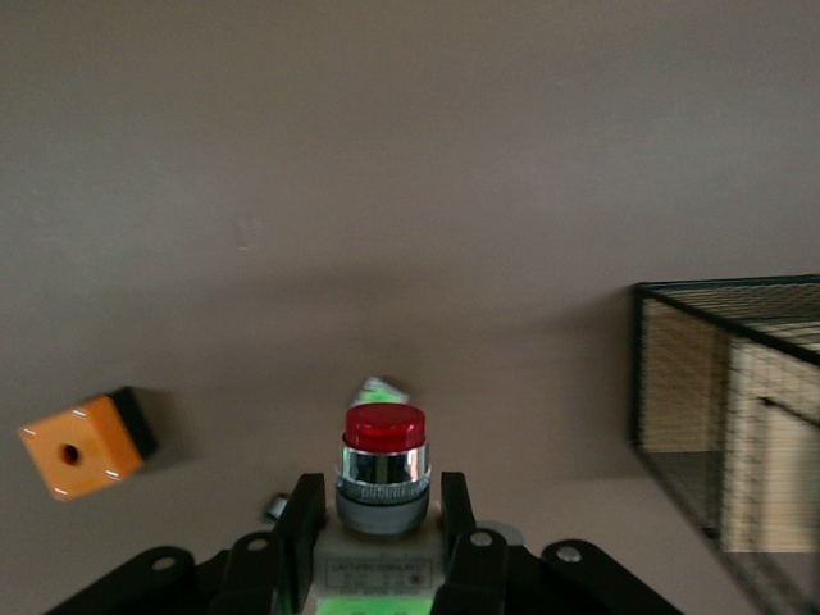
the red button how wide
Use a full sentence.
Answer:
For the red button, the width is 2.2 centimeters.
